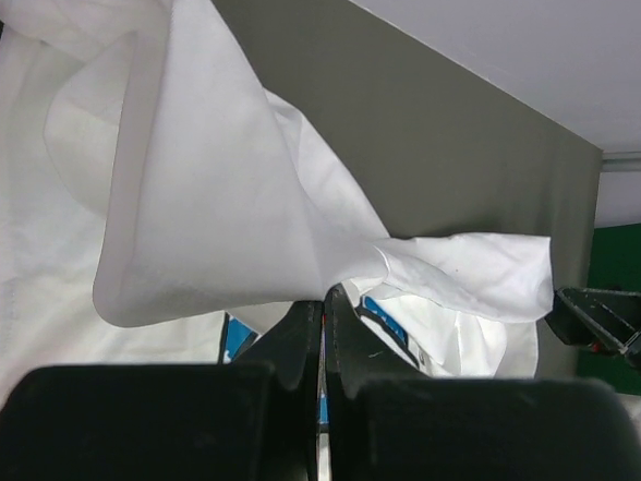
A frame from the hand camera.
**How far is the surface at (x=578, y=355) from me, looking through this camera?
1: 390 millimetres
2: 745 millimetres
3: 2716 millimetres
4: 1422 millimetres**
2

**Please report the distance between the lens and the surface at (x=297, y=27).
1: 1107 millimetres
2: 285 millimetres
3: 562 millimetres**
2

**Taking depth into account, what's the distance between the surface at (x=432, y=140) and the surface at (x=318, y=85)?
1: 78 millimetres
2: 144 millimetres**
2

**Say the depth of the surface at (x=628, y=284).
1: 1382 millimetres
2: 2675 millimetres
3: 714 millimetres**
3

